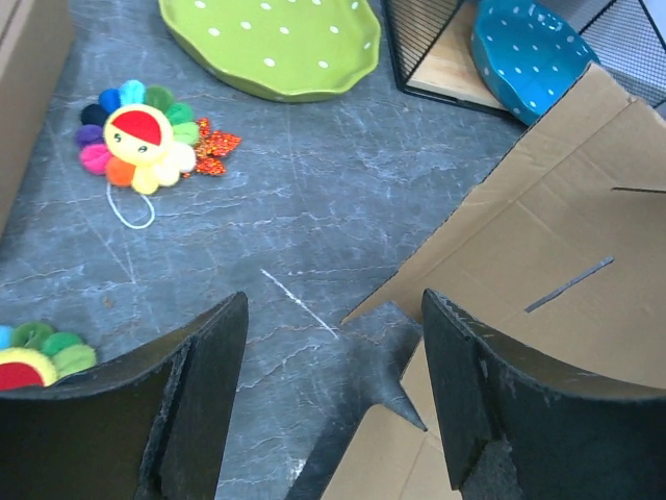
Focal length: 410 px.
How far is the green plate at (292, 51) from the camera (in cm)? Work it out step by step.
True span ≈ 16.3 cm
Edges: (185, 51), (378, 51)
Span in pixels = 378 - 185 = 193 px
Depth = focal length * true span / span in pixels = 410 * 16.3 / 193 = 34.6 cm
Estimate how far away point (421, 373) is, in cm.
26.6
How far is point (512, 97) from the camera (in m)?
0.402
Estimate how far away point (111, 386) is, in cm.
7.0
